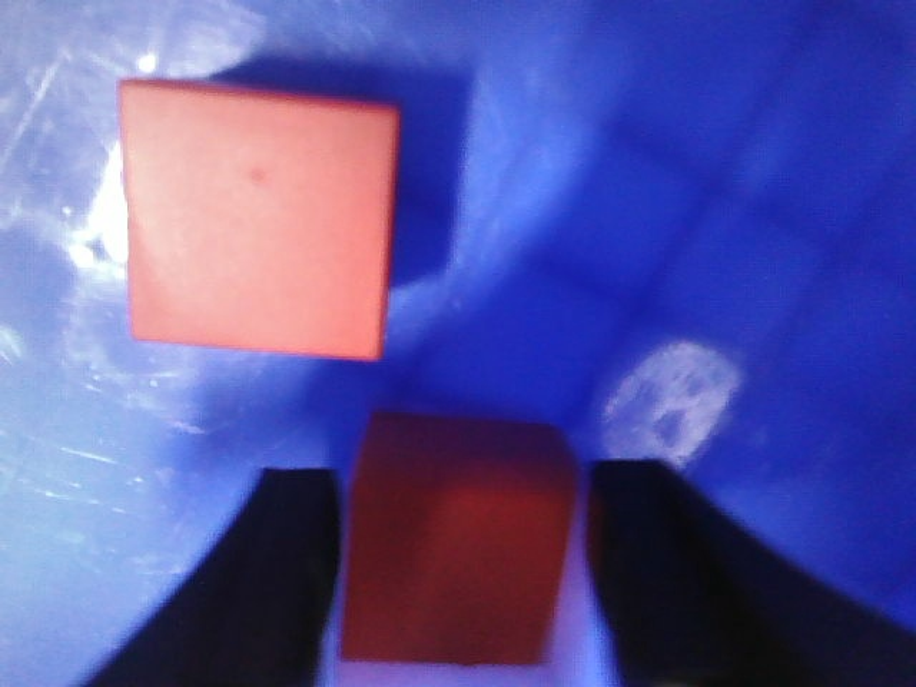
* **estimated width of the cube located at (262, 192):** 1.3 in
